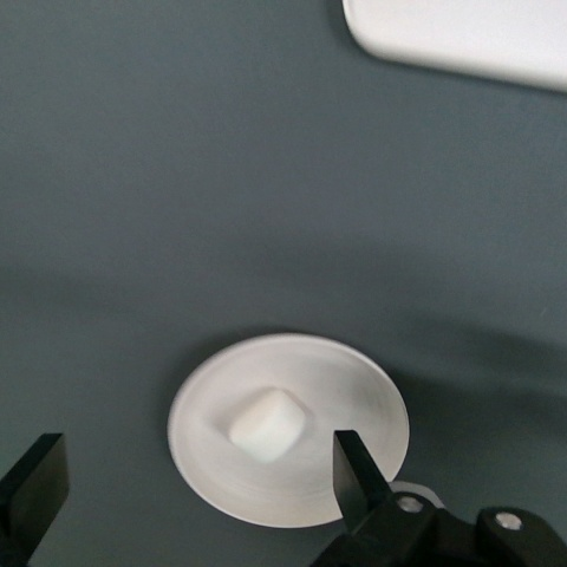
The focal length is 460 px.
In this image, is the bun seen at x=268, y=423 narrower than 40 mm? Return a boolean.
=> false
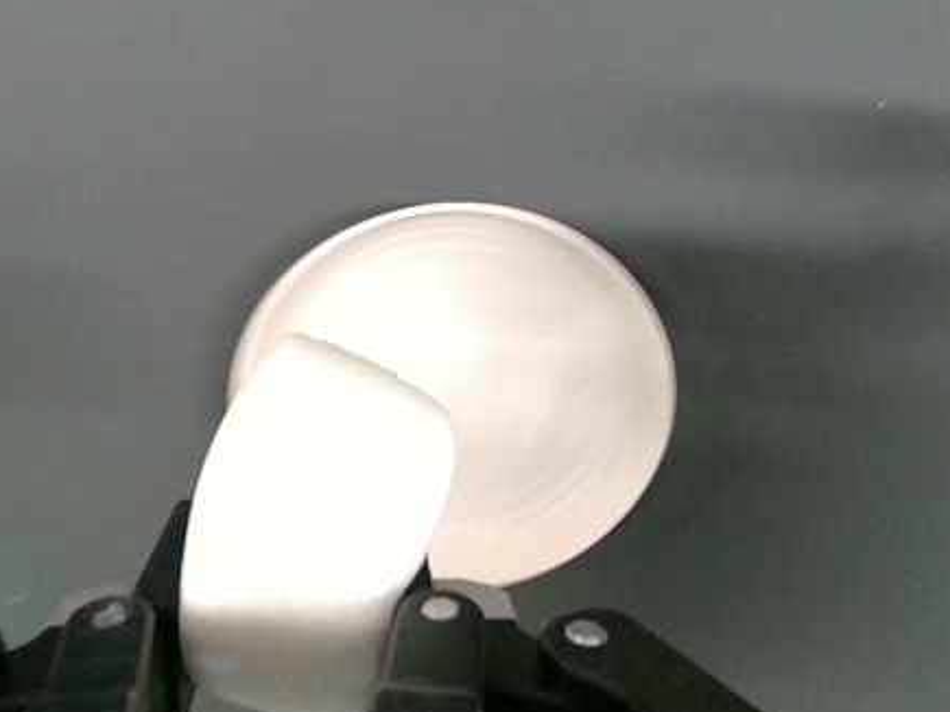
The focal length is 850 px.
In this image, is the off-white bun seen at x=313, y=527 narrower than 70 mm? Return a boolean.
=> true
